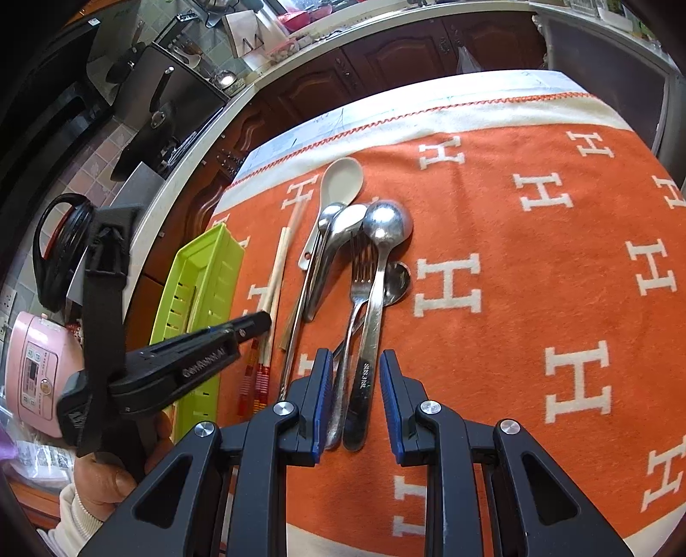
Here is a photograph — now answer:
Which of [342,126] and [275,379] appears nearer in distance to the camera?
[275,379]

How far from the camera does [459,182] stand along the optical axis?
0.20m

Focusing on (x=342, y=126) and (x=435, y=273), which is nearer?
(x=435, y=273)

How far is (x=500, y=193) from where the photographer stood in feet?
0.59

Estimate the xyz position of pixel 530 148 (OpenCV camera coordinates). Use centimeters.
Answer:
(17.0, -14.2, 18.4)

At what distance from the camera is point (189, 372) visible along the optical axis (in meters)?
0.11

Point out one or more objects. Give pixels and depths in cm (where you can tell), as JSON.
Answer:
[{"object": "steel spoon", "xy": [386, 223], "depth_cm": 19.7}, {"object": "white ceramic spoon", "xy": [343, 180], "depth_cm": 25.1}, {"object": "pink rice cooker", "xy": [33, 373]}, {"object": "fork", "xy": [362, 266], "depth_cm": 20.7}, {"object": "orange cloth", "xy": [536, 257], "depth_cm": 14.9}]

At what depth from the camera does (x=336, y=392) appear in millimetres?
172

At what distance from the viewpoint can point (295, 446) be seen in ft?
0.22

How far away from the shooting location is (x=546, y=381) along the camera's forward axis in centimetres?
11.8

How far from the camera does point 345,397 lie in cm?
17.0

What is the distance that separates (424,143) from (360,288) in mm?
179

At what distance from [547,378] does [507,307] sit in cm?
5.3

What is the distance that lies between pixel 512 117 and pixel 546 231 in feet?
0.56

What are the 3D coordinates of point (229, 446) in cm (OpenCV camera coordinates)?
(-3.8, 4.6, 6.4)

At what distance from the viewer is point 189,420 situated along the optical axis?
0.603 ft

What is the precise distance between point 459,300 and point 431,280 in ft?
0.09

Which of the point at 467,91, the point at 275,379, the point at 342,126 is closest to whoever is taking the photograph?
the point at 275,379
